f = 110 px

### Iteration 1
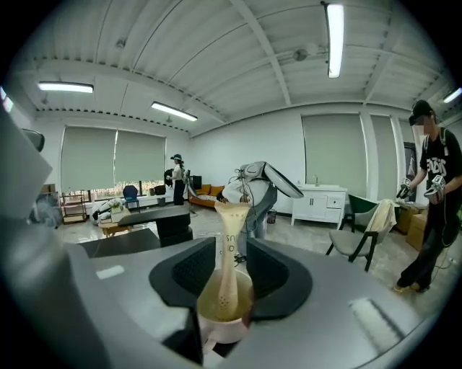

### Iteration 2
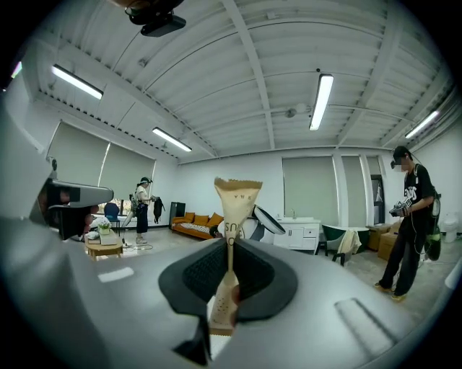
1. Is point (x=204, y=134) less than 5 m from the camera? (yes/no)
Yes.
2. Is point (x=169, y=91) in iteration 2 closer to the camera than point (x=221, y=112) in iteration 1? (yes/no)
Yes.
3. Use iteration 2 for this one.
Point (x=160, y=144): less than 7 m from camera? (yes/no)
Yes.
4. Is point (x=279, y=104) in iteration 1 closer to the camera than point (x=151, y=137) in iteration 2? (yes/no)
Yes.
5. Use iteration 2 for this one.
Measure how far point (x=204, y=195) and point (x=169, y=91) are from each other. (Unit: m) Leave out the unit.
3.00
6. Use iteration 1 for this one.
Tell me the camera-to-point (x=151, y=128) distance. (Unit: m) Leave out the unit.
2.96
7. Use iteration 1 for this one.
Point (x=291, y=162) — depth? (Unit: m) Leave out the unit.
2.32
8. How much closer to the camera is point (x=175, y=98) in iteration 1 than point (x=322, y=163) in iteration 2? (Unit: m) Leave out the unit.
0.71
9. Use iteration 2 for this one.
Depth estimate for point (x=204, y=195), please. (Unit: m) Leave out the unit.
3.65
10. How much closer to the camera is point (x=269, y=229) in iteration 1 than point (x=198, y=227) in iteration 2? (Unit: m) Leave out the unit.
1.00
